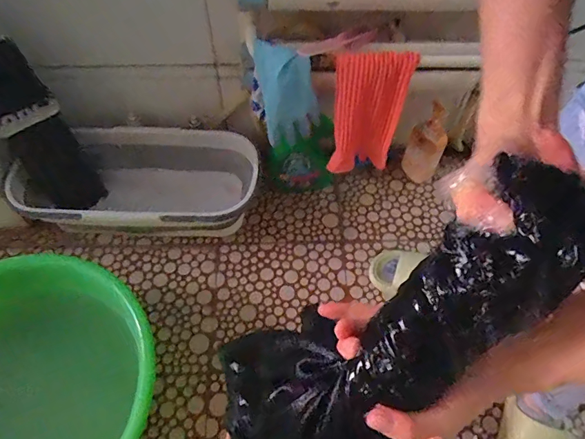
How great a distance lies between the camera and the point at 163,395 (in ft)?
2.735

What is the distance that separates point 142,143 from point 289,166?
1.199 feet

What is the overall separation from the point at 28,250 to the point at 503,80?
1.053 meters

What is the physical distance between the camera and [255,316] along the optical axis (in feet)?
3.054

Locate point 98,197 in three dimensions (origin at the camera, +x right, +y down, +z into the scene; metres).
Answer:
(-0.482, -0.054, 1.029)

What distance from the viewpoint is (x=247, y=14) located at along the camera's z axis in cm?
73.5

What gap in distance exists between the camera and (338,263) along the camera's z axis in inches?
39.78

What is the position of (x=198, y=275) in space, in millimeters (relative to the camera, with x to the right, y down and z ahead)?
(-223, 132, 983)

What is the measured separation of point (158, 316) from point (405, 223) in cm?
64.2

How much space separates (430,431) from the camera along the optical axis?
10.20 inches

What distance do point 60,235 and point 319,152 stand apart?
675mm

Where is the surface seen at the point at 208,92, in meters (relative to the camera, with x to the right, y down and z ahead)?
(-0.203, -0.307, 1.005)

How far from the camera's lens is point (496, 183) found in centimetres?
25.3

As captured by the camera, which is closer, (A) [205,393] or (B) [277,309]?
(A) [205,393]

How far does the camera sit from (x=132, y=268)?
98.3 centimetres

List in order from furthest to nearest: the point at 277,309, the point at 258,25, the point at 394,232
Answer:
the point at 394,232 → the point at 277,309 → the point at 258,25

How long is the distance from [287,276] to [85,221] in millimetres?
460

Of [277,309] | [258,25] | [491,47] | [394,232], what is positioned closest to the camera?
[491,47]

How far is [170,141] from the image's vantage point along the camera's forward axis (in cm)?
101.3

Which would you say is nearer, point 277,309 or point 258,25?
point 258,25

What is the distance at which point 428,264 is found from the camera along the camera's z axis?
26.6 centimetres

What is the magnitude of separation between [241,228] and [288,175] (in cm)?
18.6

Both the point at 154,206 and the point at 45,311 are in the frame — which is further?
the point at 154,206
